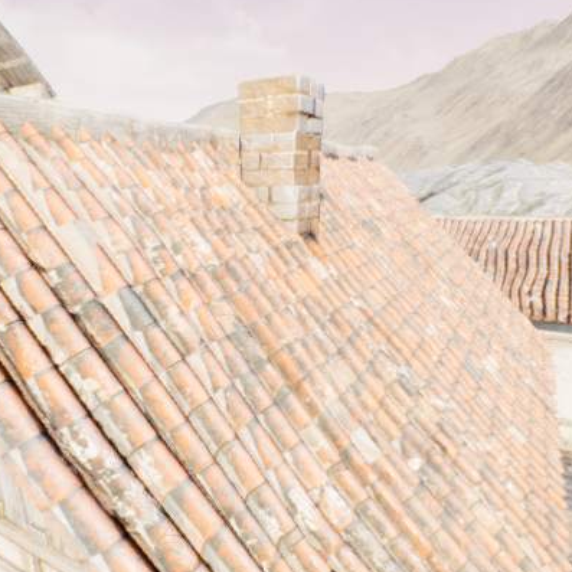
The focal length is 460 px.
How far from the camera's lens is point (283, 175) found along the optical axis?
3813 millimetres

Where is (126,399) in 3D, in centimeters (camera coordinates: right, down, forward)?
(-63, 44, 170)

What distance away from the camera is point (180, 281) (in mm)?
2444

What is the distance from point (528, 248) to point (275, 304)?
32.7ft

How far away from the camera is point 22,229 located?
197 centimetres

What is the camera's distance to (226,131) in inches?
165

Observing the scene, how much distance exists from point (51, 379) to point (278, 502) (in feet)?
3.46

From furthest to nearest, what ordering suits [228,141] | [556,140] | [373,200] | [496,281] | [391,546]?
[556,140], [496,281], [373,200], [228,141], [391,546]

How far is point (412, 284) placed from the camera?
16.8 feet

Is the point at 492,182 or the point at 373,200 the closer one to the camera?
the point at 373,200

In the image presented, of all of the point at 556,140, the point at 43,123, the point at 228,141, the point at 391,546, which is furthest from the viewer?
the point at 556,140

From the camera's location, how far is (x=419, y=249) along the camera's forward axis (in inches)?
249

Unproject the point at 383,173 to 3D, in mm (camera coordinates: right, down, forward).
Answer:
(1538, -1793, 7939)

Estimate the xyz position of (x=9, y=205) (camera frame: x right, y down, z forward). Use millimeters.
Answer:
(-1256, -363, 1995)

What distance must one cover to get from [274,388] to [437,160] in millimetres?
77403

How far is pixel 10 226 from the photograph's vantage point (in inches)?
76.8

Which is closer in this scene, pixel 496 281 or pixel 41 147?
pixel 41 147

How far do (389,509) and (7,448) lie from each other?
1908 mm

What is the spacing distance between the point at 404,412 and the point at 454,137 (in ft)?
278

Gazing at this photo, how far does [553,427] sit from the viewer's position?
5129 millimetres

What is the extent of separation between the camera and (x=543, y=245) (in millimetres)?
11309

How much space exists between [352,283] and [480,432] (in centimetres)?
156

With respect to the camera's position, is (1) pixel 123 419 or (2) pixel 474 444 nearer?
(1) pixel 123 419
